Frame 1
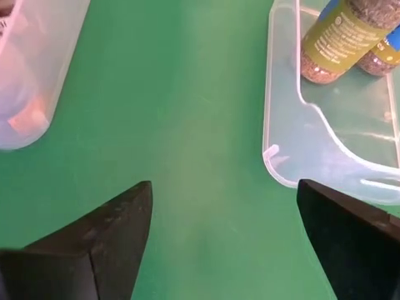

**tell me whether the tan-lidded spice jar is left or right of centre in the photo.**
right

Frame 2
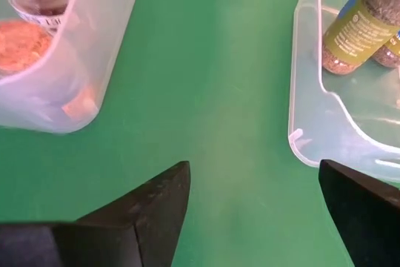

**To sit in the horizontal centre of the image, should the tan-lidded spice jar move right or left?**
left

